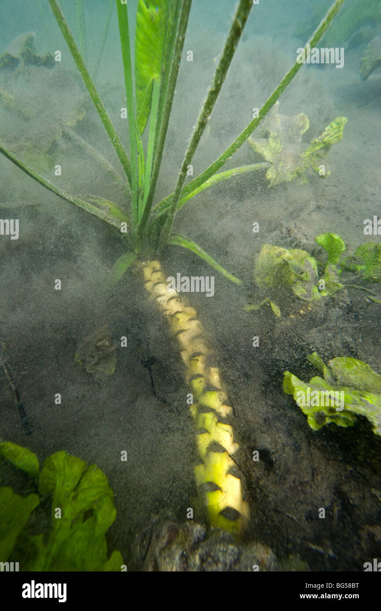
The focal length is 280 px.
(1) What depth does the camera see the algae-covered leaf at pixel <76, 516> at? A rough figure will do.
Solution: 387 mm
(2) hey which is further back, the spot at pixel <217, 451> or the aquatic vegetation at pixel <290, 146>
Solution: The aquatic vegetation at pixel <290, 146>
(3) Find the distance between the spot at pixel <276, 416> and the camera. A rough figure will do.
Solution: 499 mm
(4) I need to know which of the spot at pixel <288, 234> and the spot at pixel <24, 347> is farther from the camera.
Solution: The spot at pixel <288, 234>
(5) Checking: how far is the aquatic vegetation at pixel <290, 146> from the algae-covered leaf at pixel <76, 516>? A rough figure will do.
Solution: 1061 mm
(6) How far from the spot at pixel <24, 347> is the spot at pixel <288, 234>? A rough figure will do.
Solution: 687 mm
